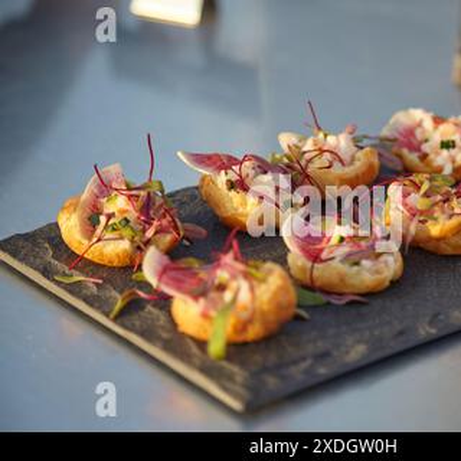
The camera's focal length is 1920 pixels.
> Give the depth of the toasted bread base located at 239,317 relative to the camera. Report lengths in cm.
About 80.3 cm
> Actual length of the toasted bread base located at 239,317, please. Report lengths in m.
About 0.051 m
